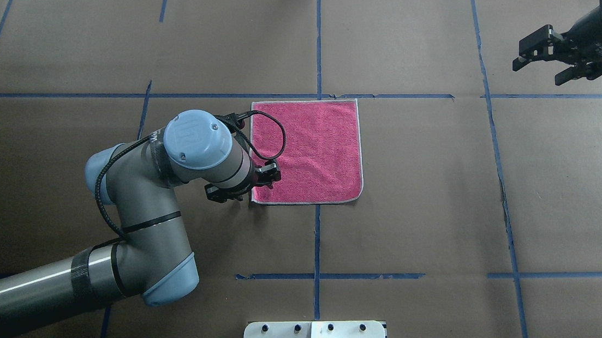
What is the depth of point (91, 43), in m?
0.94
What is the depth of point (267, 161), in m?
0.71
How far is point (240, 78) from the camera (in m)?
0.91
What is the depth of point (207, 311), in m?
0.73
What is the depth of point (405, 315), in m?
0.73
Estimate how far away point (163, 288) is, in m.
0.49
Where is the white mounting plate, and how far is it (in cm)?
(349, 329), 71.0 cm
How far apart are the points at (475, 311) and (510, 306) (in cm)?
6.8
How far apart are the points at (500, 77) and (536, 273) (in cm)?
44.7
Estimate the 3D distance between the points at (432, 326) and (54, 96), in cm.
96.9
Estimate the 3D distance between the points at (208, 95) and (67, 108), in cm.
32.2
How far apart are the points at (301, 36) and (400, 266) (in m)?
0.59
